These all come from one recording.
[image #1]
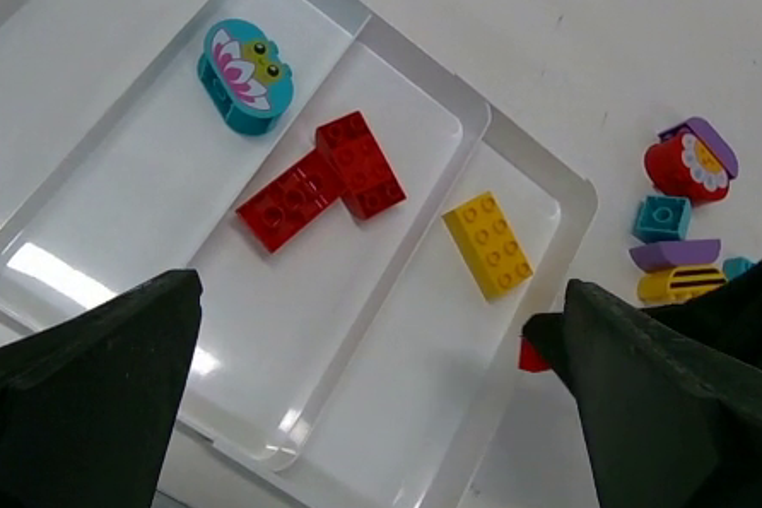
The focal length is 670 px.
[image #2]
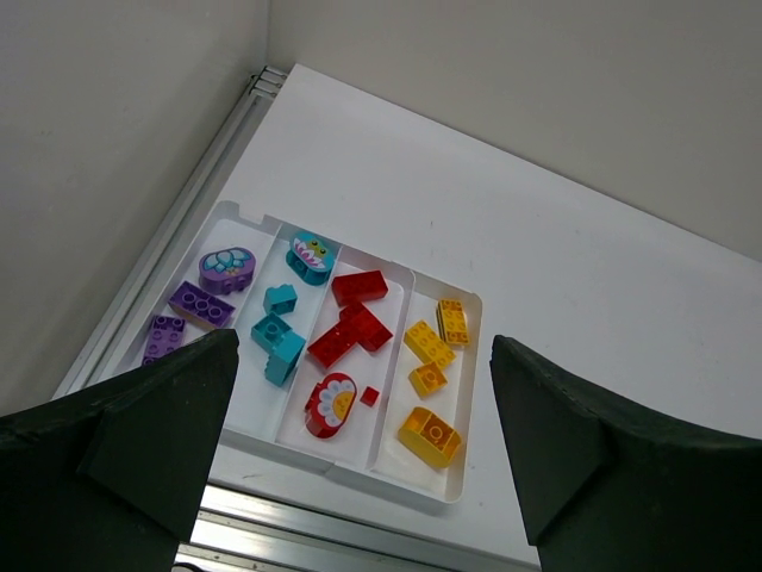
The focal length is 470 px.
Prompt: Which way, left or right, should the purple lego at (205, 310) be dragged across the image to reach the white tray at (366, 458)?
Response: Right

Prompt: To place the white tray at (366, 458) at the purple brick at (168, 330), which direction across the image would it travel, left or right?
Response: Left

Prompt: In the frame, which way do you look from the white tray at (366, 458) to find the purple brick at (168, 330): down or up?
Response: Up

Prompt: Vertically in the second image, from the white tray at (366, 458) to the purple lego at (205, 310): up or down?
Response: Up

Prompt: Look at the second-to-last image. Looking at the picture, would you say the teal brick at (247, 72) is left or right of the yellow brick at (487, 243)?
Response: Left

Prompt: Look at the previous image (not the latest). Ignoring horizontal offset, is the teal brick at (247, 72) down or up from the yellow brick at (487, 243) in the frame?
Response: Up

